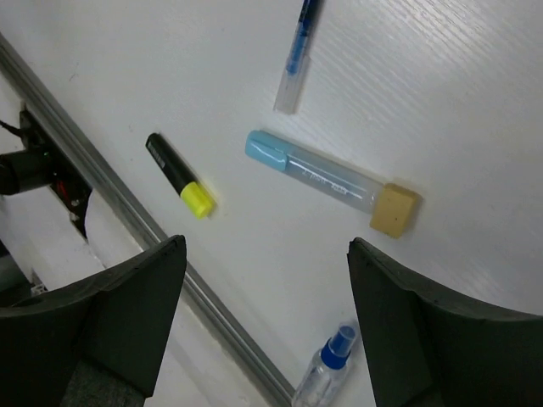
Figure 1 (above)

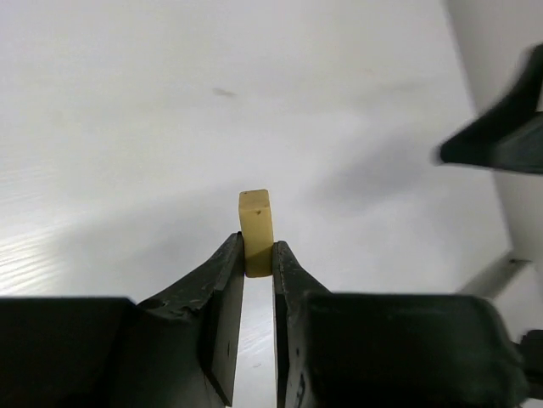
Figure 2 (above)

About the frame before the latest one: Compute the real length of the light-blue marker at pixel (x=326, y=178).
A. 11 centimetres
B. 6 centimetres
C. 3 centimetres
A.
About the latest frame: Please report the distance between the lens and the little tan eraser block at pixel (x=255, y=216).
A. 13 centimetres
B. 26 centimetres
A.
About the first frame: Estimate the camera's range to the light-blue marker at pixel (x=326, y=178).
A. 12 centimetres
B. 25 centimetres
B.
